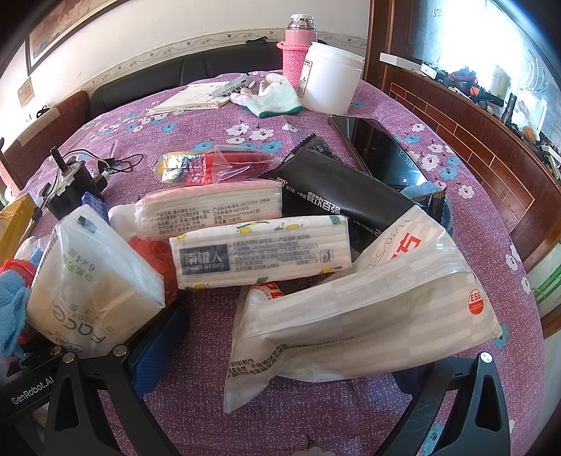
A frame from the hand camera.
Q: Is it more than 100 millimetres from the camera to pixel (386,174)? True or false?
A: true
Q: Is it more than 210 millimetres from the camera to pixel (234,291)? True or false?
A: false
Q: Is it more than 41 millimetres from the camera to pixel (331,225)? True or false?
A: true
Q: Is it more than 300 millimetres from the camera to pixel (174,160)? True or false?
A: false
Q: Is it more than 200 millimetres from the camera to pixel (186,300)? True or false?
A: false
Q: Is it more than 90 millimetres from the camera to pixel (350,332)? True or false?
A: false
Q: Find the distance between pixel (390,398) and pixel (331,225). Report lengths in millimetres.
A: Close to 96 millimetres.
